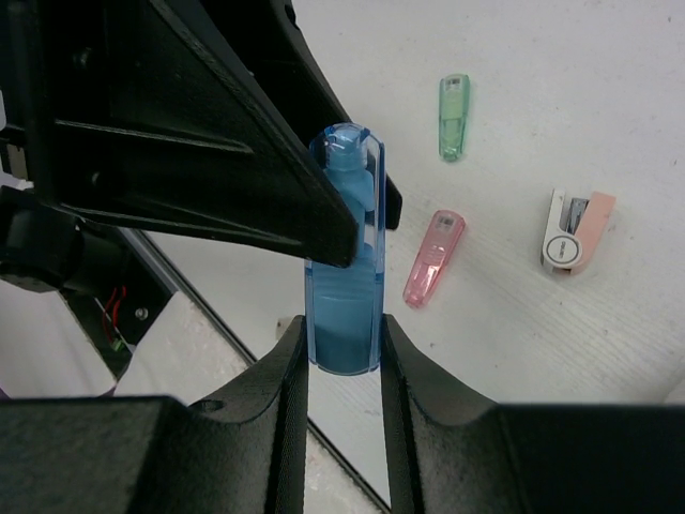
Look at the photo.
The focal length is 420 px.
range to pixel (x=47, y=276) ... 39.4 cm
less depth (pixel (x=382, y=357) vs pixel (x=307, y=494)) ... Pixel (x=382, y=357)
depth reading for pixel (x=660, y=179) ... 30.6 cm
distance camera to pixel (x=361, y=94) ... 43.9 cm
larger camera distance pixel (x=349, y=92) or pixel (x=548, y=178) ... Pixel (x=349, y=92)
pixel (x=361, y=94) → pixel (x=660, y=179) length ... 27.9 cm
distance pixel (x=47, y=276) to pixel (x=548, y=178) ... 45.8 cm
